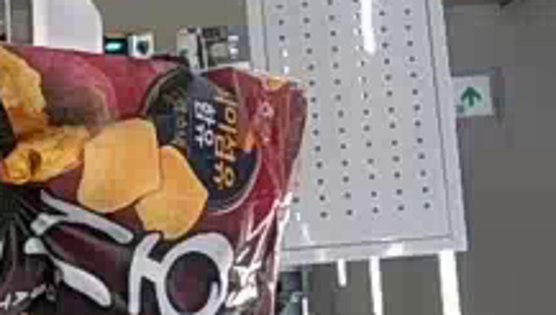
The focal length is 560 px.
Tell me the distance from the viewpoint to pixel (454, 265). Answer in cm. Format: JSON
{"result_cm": 380.1}
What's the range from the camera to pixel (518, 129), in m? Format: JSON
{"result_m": 3.044}
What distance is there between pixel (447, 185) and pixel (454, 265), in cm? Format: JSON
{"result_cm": 345.2}
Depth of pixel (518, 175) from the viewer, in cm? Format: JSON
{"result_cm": 305.9}
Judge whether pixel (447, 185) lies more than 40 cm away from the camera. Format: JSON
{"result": true}
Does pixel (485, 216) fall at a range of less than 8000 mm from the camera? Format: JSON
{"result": true}
